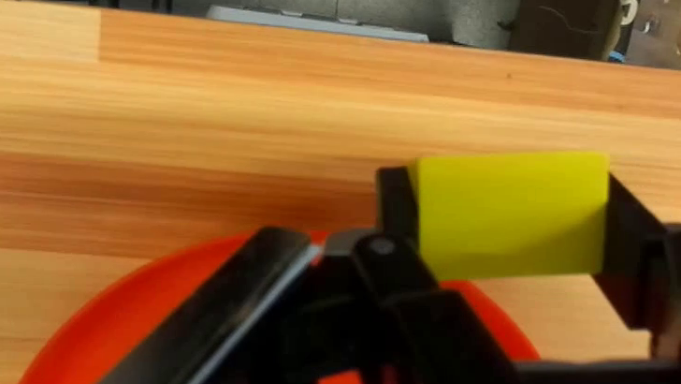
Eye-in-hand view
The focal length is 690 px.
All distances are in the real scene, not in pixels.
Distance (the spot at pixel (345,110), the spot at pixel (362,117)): 0.2 in
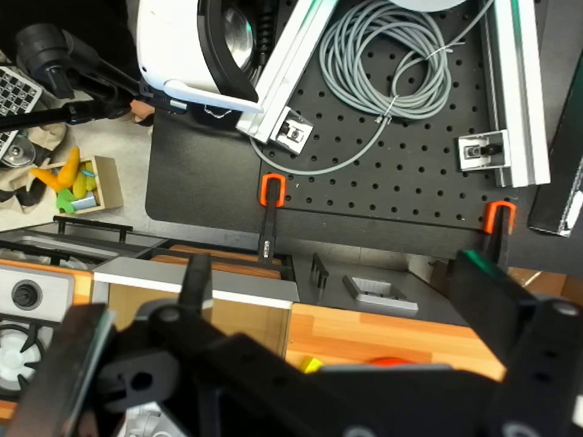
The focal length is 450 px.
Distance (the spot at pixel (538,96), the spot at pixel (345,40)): 8.5 in
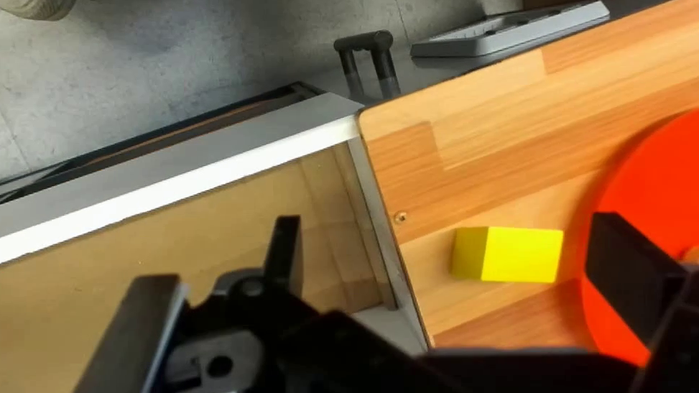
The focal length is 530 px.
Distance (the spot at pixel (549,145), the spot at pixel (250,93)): 23.2 in
